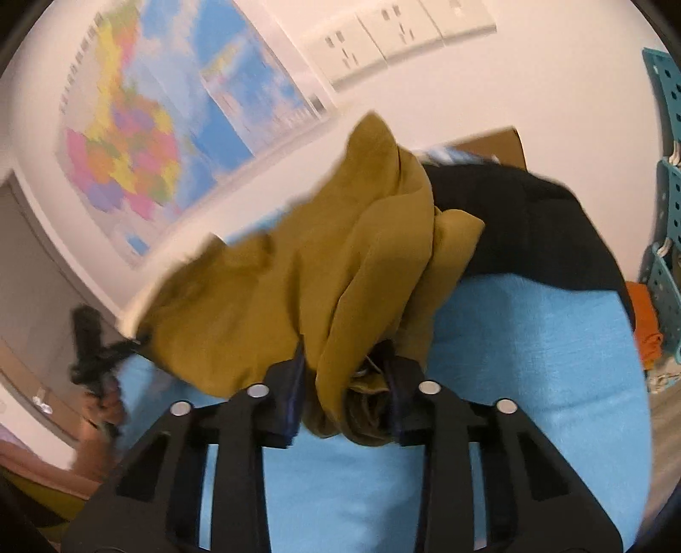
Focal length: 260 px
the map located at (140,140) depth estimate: 395 mm.
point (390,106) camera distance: 304 mm.
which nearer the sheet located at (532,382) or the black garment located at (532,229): The sheet.
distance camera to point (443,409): 63 mm.
